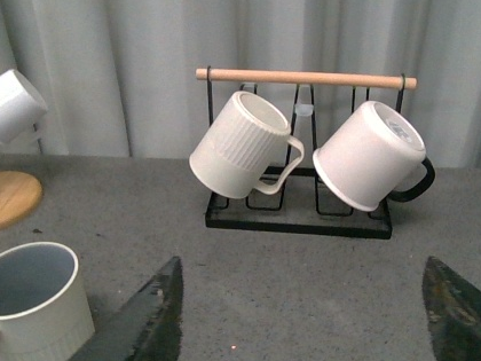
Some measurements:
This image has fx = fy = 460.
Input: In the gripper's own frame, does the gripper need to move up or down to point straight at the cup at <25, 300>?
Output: down
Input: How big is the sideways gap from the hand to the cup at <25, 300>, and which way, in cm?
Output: 20.8 centimeters left
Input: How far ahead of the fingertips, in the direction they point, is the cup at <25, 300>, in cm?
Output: 20.3 centimeters
